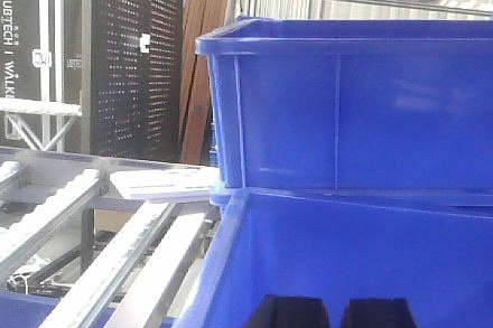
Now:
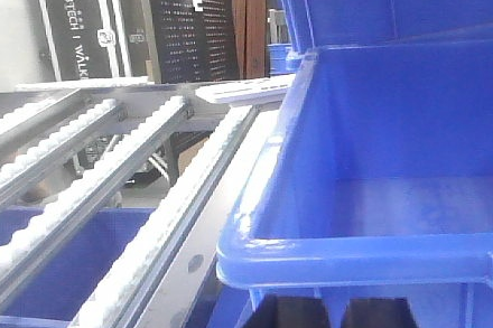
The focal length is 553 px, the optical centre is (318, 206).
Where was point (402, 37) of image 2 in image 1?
[343, 187]
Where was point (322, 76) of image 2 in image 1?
[246, 225]
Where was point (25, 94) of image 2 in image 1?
out of view
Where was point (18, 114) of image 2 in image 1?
out of view
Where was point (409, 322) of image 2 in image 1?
on the gripper
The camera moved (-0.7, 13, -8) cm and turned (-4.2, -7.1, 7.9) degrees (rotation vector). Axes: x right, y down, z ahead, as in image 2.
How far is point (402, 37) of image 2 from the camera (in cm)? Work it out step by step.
Same point in image 1: (343, 187)
Lens distortion: small
With the camera's turn undone = (343, 187) rotated by (4.2, 7.1, -7.9) degrees = (407, 138)
Disparity in y = 138 - 37 = 101 px
Pixels from centre = 138 - 206 = -68 px
Depth = (focal length · move down - pixels from centre · move ahead) / disparity = (553 · 13 - (-68) · (-8)) / 101 = (7189 - 544) / 101 = 6645 / 101 = 65.8 cm
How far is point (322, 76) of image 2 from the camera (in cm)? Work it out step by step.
Same point in image 1: (246, 225)
Lens distortion: small
With the camera's turn undone = (246, 225) rotated by (4.2, 7.1, -7.9) degrees = (315, 189)
Disparity in y = 189 - 76 = 113 px
Pixels from centre = 189 - 206 = -17 px
Depth = (focal length · move down - pixels from centre · move ahead) / disparity = (553 · 13 - (-17) · (-8)) / 113 = (7189 - 136) / 113 = 7053 / 113 = 62.4 cm
